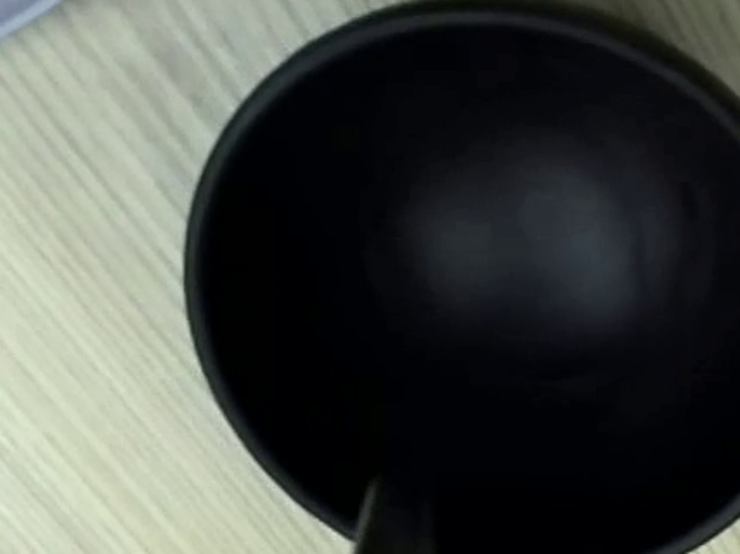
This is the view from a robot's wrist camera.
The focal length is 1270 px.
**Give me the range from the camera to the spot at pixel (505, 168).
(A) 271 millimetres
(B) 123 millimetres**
(A)

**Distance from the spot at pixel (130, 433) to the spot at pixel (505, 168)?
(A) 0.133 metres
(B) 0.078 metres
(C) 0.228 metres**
(A)

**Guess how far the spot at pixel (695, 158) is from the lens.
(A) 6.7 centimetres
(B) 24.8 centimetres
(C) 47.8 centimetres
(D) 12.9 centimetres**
(B)

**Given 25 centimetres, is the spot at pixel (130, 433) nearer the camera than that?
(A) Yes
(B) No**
(B)

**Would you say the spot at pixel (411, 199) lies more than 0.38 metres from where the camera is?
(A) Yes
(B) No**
(B)

